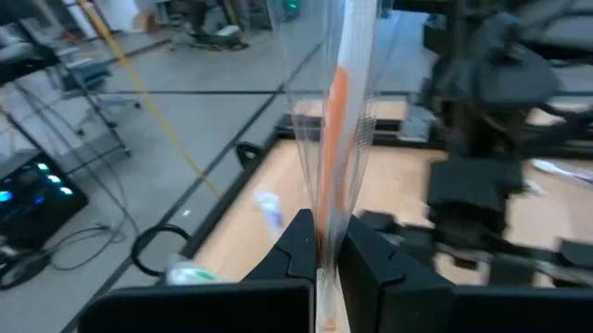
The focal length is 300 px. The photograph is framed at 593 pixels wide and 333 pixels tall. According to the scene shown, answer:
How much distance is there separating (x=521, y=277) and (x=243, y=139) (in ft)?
7.258

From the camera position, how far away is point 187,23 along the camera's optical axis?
176.28 inches

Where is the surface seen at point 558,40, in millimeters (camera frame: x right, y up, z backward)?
(578, 288, -662)

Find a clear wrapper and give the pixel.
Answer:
[338,110]

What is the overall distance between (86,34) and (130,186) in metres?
4.835

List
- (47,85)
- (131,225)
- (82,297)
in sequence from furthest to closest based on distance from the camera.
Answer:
(47,85)
(131,225)
(82,297)

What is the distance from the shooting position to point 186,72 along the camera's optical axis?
3.792m

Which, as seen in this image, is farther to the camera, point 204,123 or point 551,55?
point 204,123

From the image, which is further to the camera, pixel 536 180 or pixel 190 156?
pixel 190 156

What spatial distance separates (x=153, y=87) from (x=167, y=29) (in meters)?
1.970

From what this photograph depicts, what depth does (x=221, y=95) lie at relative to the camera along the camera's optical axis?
3016 millimetres

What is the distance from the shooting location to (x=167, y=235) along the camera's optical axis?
1.657 metres

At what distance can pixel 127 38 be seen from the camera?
5503 millimetres

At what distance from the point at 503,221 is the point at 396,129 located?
0.434 m

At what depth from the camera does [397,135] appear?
0.607 metres

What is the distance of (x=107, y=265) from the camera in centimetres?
164.9

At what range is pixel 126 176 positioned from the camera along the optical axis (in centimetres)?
228.5

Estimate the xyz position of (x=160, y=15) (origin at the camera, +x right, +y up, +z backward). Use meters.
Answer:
(-2.122, 2.372, -4.567)
